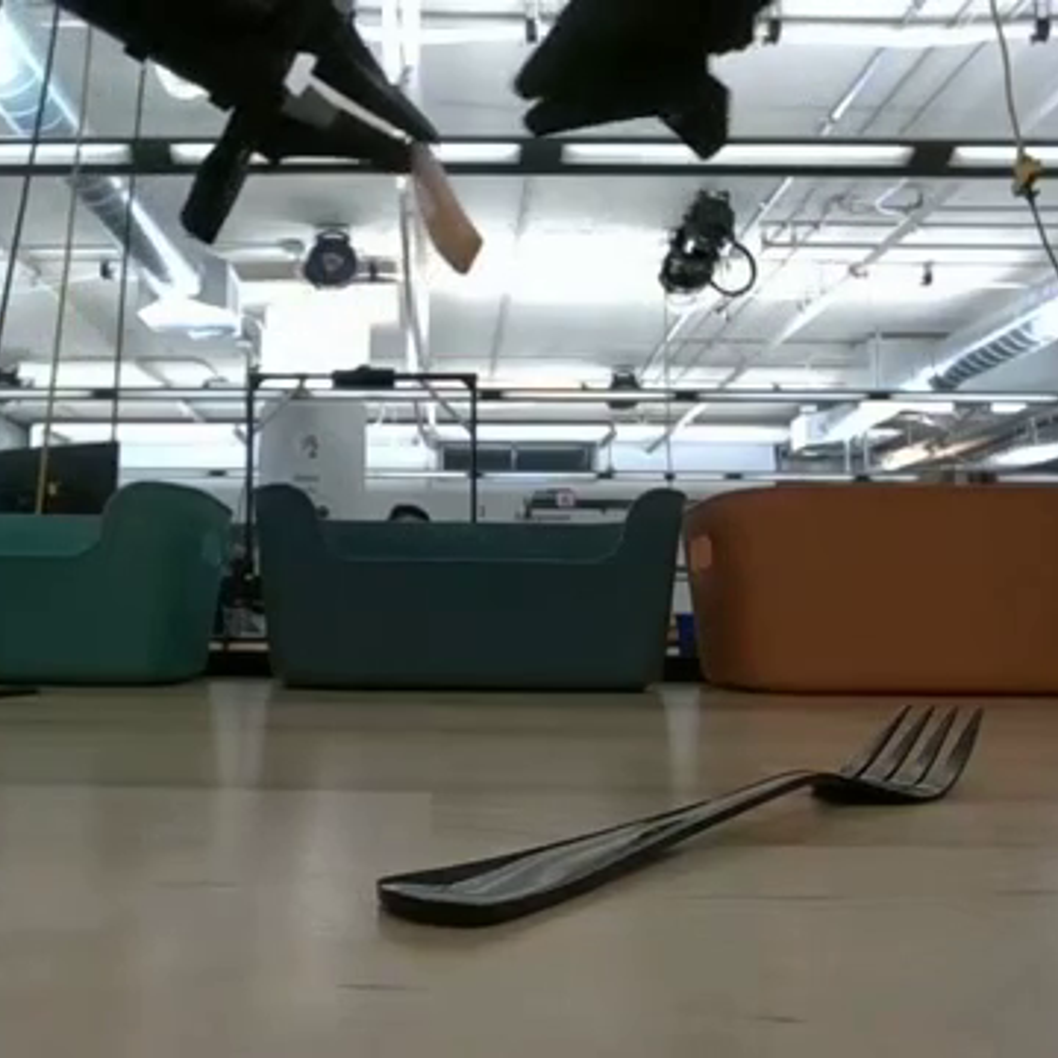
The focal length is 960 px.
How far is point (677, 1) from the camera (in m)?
0.38
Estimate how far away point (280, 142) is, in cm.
45.3
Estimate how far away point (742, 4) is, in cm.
40.7
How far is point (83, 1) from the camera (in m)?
0.42
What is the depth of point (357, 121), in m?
0.48
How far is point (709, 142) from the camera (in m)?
0.48
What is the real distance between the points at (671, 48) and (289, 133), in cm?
18.1
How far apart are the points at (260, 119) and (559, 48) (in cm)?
14.5
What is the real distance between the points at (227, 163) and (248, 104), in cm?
3.2
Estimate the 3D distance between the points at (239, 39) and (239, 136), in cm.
4.4
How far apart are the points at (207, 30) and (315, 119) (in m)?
0.06
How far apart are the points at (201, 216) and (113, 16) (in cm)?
9.2
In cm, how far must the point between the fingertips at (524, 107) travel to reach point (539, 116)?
1.3
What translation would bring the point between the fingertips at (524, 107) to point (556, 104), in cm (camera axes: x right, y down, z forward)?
1.6, -0.6, 1.0
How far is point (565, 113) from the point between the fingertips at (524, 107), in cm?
2.1
